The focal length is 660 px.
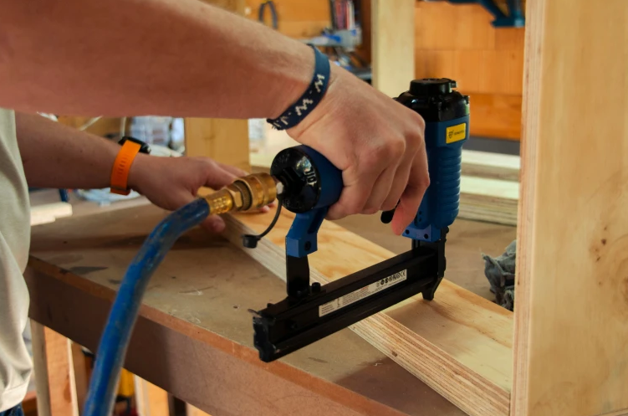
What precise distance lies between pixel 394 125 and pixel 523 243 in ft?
0.59

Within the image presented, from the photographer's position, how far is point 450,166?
2.93 feet

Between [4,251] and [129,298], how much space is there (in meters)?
0.48

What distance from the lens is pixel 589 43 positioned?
63cm

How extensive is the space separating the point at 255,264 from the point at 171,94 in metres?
0.67

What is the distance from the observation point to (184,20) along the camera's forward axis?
1.81 feet

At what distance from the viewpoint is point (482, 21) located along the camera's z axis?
8.09 feet

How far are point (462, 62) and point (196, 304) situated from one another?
1.86 meters

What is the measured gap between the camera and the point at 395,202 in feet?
2.55

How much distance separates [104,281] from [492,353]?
2.14ft

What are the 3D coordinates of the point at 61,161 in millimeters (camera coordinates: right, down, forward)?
(-485, -90, 1263)

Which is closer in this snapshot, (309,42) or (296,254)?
(296,254)

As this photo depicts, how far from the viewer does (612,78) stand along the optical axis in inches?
25.7

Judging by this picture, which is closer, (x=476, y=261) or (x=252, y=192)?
(x=252, y=192)

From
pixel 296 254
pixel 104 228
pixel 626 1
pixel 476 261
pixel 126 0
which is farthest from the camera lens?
pixel 104 228

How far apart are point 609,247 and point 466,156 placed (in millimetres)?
1116

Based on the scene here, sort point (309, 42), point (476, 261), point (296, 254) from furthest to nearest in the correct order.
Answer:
point (309, 42) → point (476, 261) → point (296, 254)

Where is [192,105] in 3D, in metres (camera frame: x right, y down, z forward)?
(-0.11, -0.09, 0.59)

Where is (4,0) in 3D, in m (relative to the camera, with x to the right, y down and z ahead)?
(-0.22, -0.15, 0.48)

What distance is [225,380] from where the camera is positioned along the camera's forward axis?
3.07 ft

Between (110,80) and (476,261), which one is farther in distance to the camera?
(476,261)

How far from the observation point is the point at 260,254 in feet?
3.92

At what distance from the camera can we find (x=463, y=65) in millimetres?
2563
